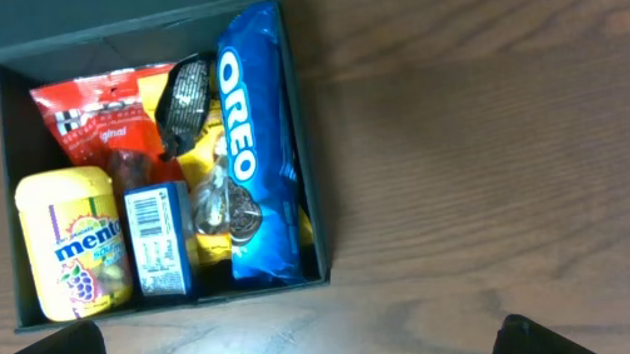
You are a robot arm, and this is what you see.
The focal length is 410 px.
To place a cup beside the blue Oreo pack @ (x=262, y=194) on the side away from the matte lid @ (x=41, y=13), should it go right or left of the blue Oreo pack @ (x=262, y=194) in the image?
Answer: right
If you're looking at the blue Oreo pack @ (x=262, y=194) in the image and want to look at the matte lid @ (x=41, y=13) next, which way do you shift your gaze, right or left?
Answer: left
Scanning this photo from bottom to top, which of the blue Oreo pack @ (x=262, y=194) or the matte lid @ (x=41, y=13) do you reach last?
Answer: the matte lid
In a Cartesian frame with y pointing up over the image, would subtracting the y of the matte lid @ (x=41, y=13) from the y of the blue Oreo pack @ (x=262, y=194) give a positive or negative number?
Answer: negative
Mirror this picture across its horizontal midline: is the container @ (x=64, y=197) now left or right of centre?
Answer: left
